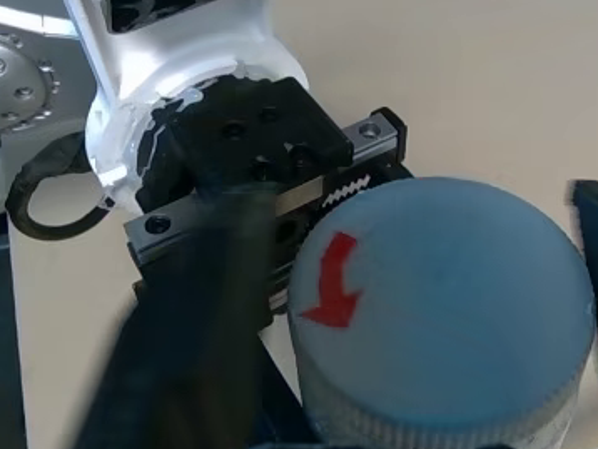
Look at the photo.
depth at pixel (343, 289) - 11 cm
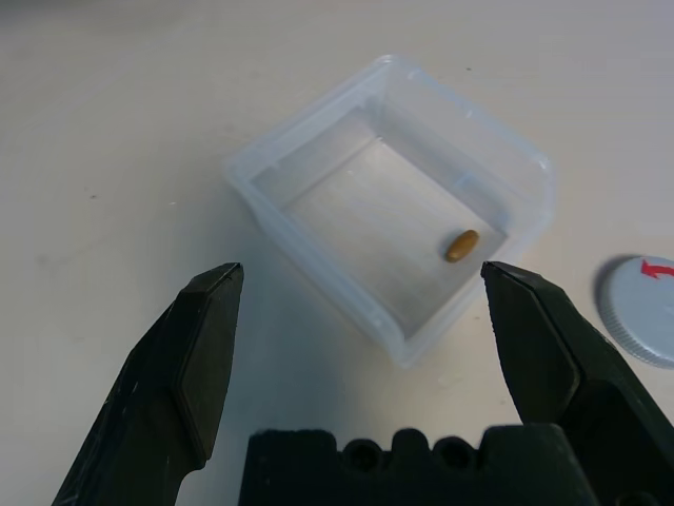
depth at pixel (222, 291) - 10 cm
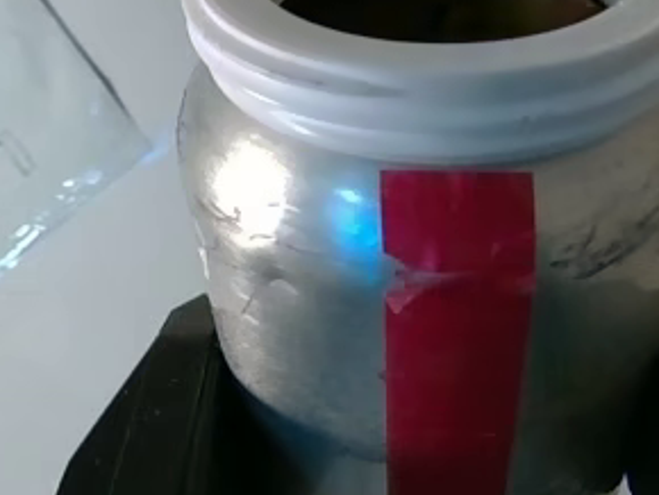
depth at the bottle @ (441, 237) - 7 cm
